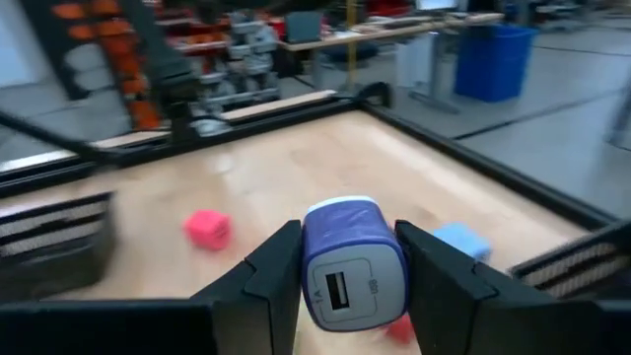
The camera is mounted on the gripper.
Q: Which lies at the greater depth: the light-blue block near <455, 233> or the black tray near <57, 238>?
A: Of the light-blue block near <455, 233> and the black tray near <57, 238>, the more distant from the viewpoint is the black tray.
Q: Looking at the picture, what's the actual width of the red plug-like block near <207, 225>? (Unit: metres)
A: The red plug-like block near <207, 225> is roughly 0.051m across.
Q: Range to the red plug-like block near <207, 225>? (Unit: metres)
A: The distance between the camera and the red plug-like block near <207, 225> comes out to 0.350m.
Q: what's the real distance the light-blue block near <455, 233> to the black tray near <57, 238>
(Unit: metres)
A: The distance of the light-blue block near <455, 233> from the black tray near <57, 238> is about 0.454m.
